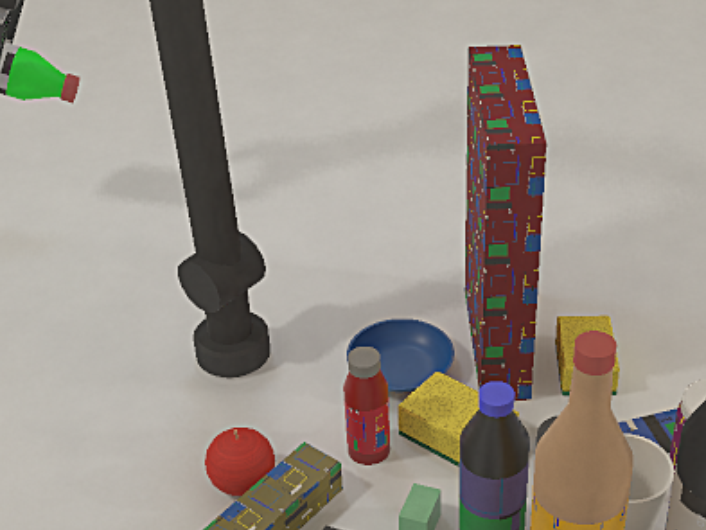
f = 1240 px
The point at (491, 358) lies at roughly 1.24 meters from the camera.
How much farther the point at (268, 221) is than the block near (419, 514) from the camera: 0.44 meters.
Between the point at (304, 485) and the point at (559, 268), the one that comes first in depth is the point at (304, 485).
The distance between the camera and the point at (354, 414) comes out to 1.17 meters.
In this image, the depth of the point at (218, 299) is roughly 1.25 meters.
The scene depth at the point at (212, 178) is 1.19 meters.
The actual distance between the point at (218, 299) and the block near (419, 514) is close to 0.30 meters.
